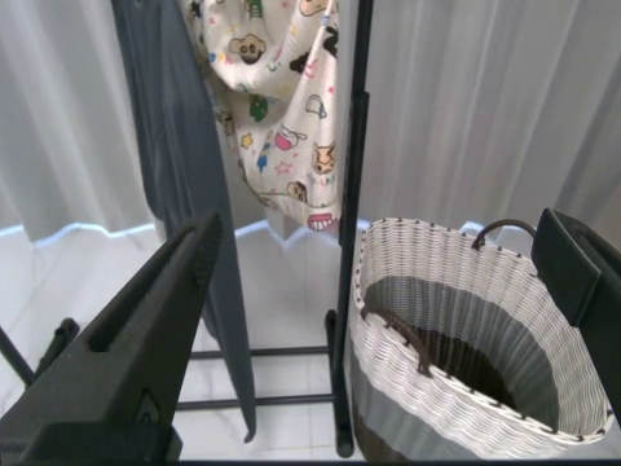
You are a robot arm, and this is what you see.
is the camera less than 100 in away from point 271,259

Yes.

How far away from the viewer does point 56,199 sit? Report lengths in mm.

1460

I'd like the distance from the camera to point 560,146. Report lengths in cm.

136.4

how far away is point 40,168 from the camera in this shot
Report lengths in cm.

138.9

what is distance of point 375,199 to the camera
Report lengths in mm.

1482

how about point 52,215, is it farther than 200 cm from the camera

No.

